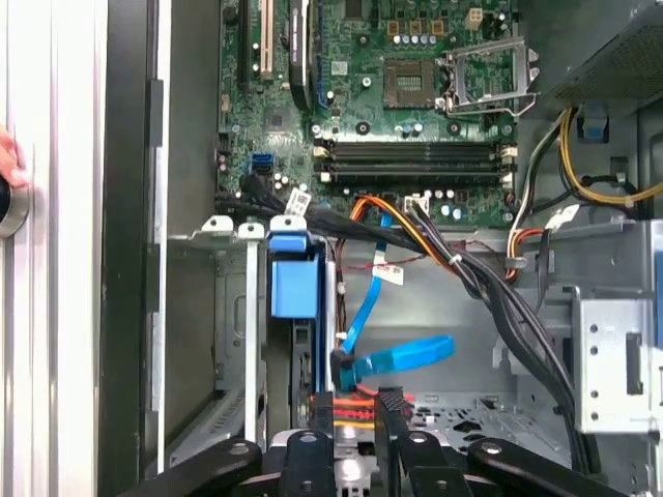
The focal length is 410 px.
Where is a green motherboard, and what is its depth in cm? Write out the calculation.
Position in the image: (376, 82)
Endpoints: (220, 110), (508, 113)
Span in the image = √((508 − 220)² + (113 − 110)²) = 288 px
Real span ≈ 23.6 cm
Distance = focal length × real span / span in the image = 410 × 23.6 / 288 = 33.6 cm
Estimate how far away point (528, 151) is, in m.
0.343
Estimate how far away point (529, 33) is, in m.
0.325
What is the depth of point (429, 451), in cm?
10.4
